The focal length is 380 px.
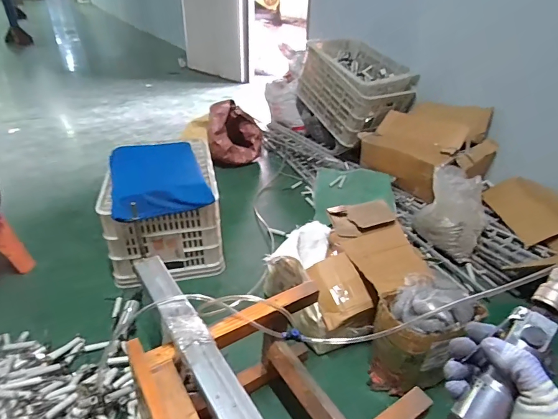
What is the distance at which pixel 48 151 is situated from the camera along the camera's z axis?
2.183 metres

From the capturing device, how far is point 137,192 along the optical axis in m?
1.077

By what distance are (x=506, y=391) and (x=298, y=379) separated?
1.746 feet

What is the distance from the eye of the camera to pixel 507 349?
325 mm

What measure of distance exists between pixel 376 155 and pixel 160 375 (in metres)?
1.337

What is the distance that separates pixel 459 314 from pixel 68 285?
1138mm

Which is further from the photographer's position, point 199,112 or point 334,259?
point 199,112

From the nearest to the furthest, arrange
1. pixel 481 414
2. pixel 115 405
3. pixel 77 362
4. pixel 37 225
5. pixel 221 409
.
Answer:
pixel 481 414 < pixel 221 409 < pixel 115 405 < pixel 77 362 < pixel 37 225

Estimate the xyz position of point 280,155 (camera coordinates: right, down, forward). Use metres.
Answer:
(0.011, -0.295, 2.038)

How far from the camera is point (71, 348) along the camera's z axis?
987 millimetres

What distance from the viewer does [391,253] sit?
3.356 feet

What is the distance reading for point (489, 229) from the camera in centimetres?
136.8

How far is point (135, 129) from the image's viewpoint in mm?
2348

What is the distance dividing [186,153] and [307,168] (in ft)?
2.319

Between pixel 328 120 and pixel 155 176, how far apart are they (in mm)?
1061

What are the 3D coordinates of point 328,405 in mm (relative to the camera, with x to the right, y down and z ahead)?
(99, 390, 747)

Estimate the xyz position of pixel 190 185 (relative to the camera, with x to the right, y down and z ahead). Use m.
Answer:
(-0.263, -0.072, 1.124)

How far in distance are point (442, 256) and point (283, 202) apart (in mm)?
723

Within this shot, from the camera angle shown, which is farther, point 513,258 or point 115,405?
point 513,258

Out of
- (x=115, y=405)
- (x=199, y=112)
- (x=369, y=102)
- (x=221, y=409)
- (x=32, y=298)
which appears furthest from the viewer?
(x=199, y=112)

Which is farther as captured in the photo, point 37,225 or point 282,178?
point 282,178

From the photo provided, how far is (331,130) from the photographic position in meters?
1.960

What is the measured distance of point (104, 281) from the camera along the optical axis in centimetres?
122.0
